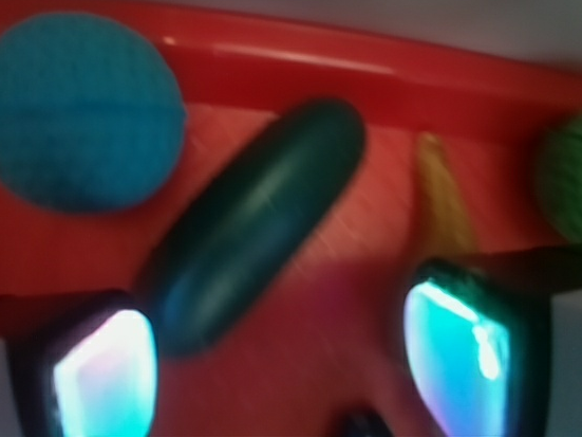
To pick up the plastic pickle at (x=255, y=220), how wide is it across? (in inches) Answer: ~0.9 inches
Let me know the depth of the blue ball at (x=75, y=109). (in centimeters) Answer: ~5.5 centimeters
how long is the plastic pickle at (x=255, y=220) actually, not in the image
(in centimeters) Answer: ~6.3 centimeters
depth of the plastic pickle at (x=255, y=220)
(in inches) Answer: ~2.7 inches
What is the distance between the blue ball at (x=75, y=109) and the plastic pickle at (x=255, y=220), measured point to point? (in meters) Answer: ~0.037 meters
